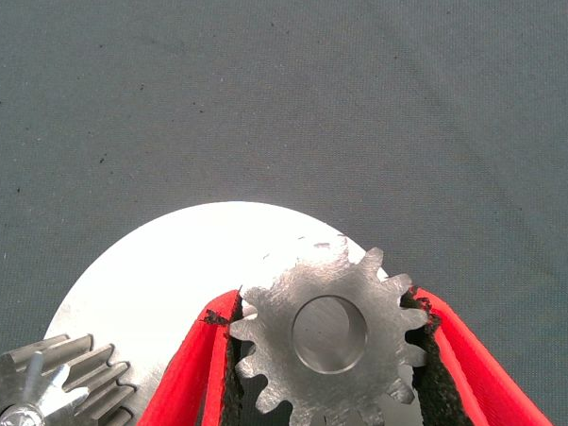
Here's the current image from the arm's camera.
Camera distance of pixel 250,120? Measure in inches. Use a full sentence. -> The estimated depth of pixel 250,120 from the camera is 5.5 inches.
Camera distance of pixel 452,315? Measure in inches. Use a full sentence. -> The estimated depth of pixel 452,315 from the camera is 3.0 inches.
Camera distance of the smaller gear at 330,348? Measure in inches. Use a full sentence. -> The estimated depth of the smaller gear at 330,348 from the camera is 3.1 inches.
Camera distance of the plate at 175,266? Measure in inches. Use a full sentence. -> The estimated depth of the plate at 175,266 from the camera is 5.0 inches.
Camera distance of pixel 283,183? Measure in inches. Use a full sentence. -> The estimated depth of pixel 283,183 from the camera is 5.4 inches.
Camera distance of pixel 94,102? Measure in inches. Use a full sentence. -> The estimated depth of pixel 94,102 from the camera is 5.5 inches.
which one is more distant pixel 231,295 or pixel 471,18
Use a full sentence. -> Of the pair pixel 231,295 and pixel 471,18, the one farther out is pixel 471,18.
